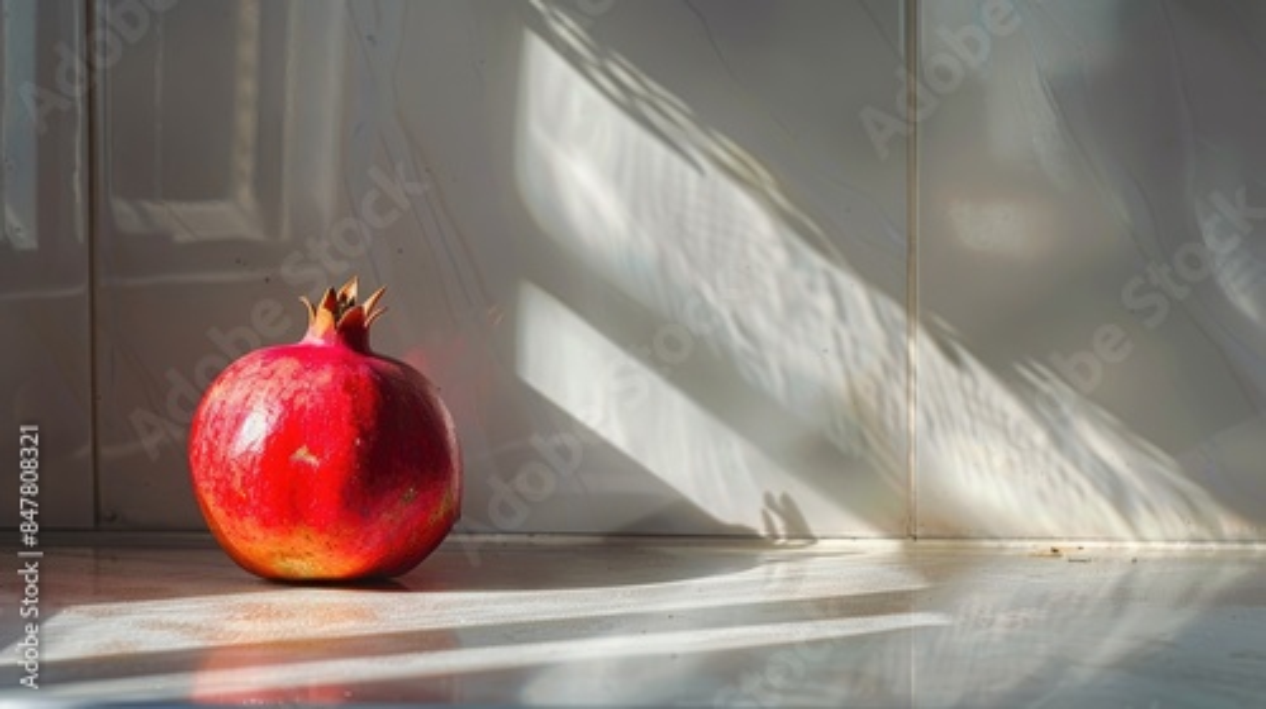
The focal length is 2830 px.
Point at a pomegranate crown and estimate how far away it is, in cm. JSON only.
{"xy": [343, 315], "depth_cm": 99.5}
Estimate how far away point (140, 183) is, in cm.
110.6
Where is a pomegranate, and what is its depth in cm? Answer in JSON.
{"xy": [325, 454], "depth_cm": 95.7}
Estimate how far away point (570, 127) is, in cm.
109.6
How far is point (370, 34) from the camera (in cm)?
109.9
